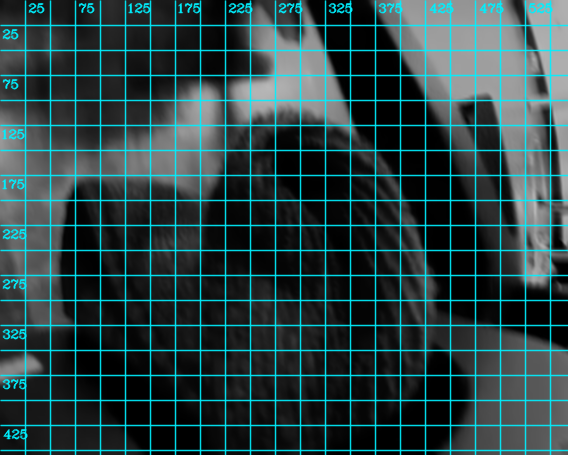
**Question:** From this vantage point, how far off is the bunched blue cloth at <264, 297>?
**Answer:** 2.3 in

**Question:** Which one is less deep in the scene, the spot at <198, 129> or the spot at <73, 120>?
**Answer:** The spot at <73, 120>

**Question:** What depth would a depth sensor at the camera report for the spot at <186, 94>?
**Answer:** 6.8 in

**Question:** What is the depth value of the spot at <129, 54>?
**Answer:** 5.8 in

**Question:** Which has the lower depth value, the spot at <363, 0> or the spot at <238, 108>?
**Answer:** The spot at <363, 0>

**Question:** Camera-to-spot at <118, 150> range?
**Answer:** 6.1 in

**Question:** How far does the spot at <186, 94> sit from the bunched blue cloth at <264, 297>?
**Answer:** 6.9 in

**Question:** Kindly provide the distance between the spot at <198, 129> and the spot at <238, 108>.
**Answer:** 1.6 in

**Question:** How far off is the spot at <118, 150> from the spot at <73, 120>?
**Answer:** 1.5 in

